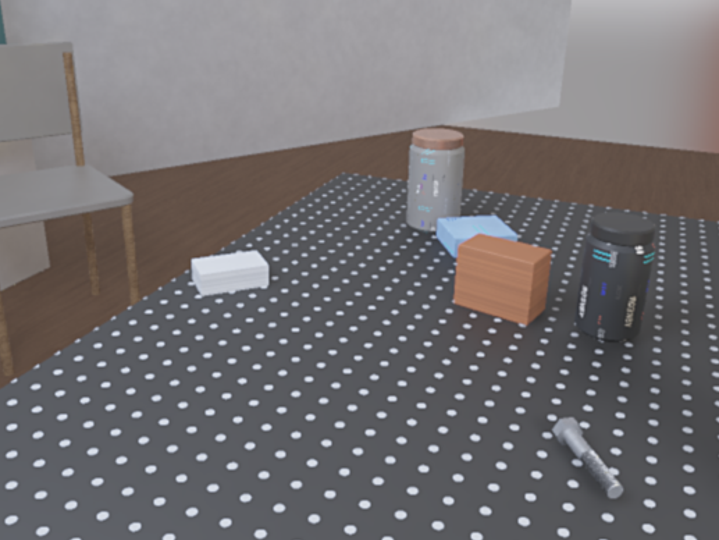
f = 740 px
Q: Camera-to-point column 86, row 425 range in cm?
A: I'd estimate 58.6 cm.
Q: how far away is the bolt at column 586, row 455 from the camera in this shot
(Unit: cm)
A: The bolt at column 586, row 455 sits about 54.1 cm away.
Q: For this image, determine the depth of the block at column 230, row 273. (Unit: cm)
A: I'd estimate 80.9 cm.
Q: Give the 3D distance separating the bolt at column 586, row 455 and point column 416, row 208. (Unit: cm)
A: Somewhere around 50.6 cm.
